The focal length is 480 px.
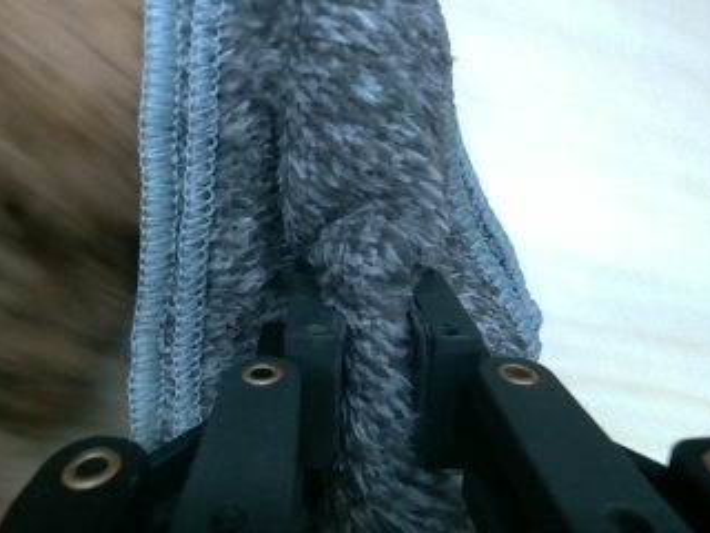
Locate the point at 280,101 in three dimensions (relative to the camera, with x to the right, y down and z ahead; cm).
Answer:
(-1.5, -3.3, 9.5)

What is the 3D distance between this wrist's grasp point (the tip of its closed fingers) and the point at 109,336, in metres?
0.066

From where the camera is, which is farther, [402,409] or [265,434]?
[402,409]

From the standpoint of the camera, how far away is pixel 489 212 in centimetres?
15.6

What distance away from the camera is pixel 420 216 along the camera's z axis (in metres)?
0.091

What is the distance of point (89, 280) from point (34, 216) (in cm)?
2.6

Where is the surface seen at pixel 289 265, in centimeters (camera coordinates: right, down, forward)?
(-1.4, 0.0, 10.0)

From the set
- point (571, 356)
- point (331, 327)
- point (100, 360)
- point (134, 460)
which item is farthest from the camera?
point (571, 356)

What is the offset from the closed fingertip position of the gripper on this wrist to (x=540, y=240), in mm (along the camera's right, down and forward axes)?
(63, -17, 58)

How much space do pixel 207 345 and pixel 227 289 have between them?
0.012m

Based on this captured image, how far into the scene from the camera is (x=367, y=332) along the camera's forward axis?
0.083 m

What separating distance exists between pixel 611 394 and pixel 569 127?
0.098 meters

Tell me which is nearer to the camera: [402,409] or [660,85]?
[402,409]

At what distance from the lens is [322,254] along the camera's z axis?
89 mm

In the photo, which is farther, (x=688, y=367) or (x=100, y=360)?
(x=688, y=367)

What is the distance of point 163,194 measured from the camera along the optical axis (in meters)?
0.102

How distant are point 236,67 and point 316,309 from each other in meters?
0.053

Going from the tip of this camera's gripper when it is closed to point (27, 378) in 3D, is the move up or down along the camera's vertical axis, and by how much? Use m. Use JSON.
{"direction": "down", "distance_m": 0.022}

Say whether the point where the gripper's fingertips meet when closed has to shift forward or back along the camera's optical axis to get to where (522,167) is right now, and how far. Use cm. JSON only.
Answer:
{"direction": "forward", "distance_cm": 6.6}

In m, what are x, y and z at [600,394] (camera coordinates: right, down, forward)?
(0.078, 0.041, 0.159)

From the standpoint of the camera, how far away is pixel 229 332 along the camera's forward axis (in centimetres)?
9.9

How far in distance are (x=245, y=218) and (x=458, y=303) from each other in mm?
48

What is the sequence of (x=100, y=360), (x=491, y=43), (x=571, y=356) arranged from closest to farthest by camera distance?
1. (x=100, y=360)
2. (x=571, y=356)
3. (x=491, y=43)

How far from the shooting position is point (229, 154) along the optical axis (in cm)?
10.1

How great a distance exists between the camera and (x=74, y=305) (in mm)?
127

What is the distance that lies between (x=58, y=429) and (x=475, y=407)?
0.109 m

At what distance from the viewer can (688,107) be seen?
0.668ft
